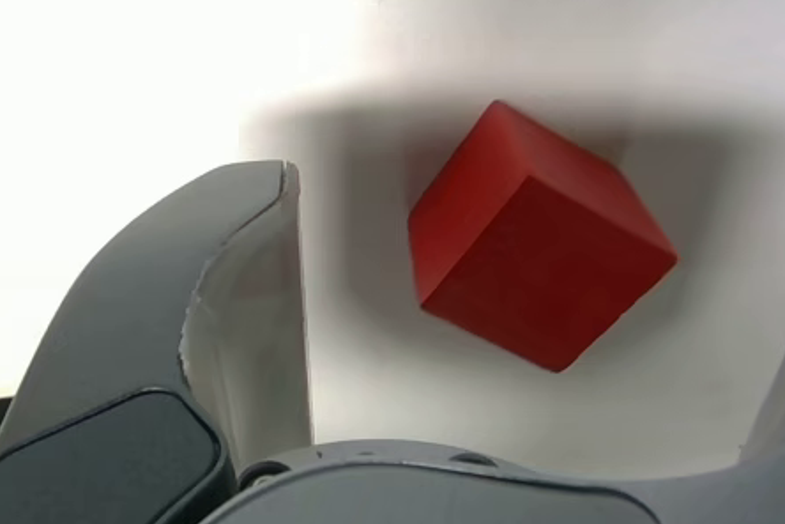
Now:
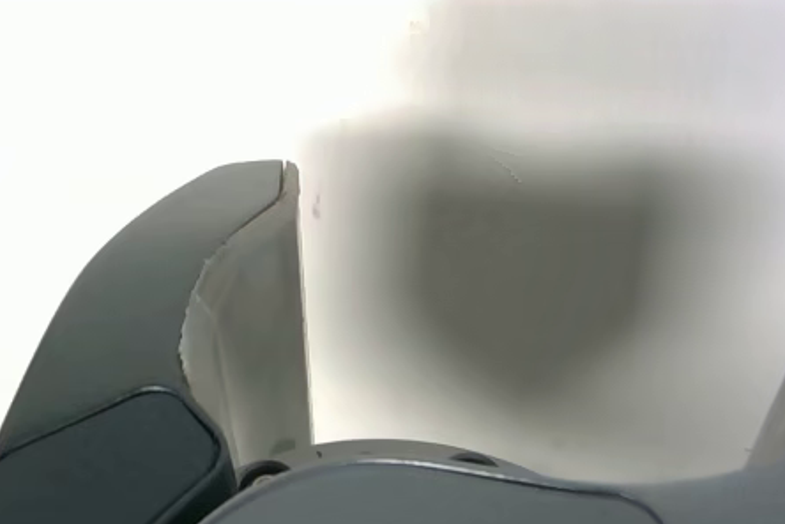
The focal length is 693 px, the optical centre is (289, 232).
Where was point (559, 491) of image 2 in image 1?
on the gripper
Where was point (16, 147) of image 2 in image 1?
out of view
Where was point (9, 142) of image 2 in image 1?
out of view
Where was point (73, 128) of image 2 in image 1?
out of view
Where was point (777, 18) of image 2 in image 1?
out of view
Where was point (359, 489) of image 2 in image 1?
on the gripper
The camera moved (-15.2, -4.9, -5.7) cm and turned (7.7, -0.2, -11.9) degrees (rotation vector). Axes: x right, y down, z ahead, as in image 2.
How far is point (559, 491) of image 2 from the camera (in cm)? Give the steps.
In image 1: it moves with the camera, so can't triangulate
Depth ≈ 5.7 cm
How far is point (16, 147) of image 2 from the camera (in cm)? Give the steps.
In image 1: out of view, so can't triangulate
Depth ≈ 25.1 cm
